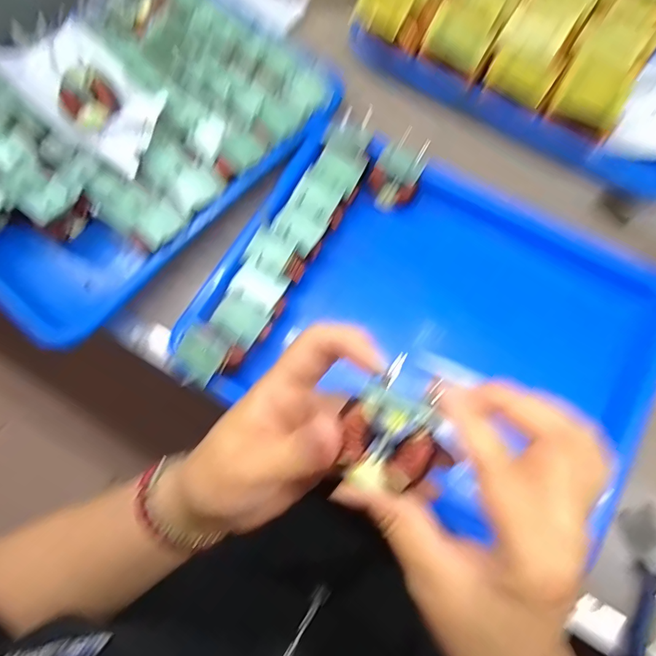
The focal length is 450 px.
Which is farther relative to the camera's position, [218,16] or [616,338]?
[218,16]

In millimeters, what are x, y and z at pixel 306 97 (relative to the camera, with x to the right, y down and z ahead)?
(-17, -194, 391)

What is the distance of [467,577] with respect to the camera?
166mm

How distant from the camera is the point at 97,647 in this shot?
0.21 meters

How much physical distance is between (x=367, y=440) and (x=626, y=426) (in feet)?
0.78

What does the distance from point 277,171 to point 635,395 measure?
12.93 inches

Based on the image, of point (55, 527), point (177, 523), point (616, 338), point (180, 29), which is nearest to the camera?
point (177, 523)

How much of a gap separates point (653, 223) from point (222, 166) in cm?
36.7

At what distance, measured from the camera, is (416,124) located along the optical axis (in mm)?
389

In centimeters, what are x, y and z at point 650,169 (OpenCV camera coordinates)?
(27.9, -13.6, 37.9)

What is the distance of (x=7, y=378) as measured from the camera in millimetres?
1312

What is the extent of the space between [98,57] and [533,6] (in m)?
0.35

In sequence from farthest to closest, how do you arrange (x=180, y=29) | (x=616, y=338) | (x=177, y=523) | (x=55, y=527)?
(x=180, y=29), (x=616, y=338), (x=55, y=527), (x=177, y=523)

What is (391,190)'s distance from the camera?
14.87 inches

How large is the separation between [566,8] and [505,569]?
1.456 feet

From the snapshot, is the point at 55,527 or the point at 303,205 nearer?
the point at 55,527

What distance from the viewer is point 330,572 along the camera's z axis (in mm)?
418

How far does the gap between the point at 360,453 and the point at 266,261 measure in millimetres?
193

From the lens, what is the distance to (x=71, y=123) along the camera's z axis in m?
0.37

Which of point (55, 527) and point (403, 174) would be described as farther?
point (403, 174)

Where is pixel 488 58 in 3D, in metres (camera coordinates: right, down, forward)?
(0.134, -0.224, 0.378)

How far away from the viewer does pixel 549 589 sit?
15.0cm

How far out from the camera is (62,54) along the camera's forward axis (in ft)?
1.16
